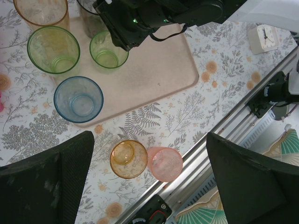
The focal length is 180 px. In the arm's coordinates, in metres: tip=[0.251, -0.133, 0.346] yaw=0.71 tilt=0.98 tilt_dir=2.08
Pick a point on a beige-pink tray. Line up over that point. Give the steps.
Beige-pink tray: pixel (154, 70)
Spot straight below the gripper: (113, 129)
Error right in the picture ≈ 0.111 m
Error up in the picture ≈ 0.163 m
Picture right, in the arm's axes = (cos(yaw), sin(yaw)) = (cos(0.71), sin(0.71)) = (0.758, 0.652)
Picture up, in the arm's axes = (-sin(yaw), cos(yaw)) = (-0.652, 0.758)
Move = error right × picture right + error up × picture up = 0.111 × (0.758, 0.652) + 0.163 × (-0.652, 0.758) = (-0.022, 0.196) m
New position = tip + move = (0.251, -0.133) + (-0.022, 0.196) = (0.229, 0.063) m
Distance to move = √((-0.022)² + 0.196²) = 0.197 m
Already lined up (within 0.02 m)? 0.197 ≥ 0.02, so no
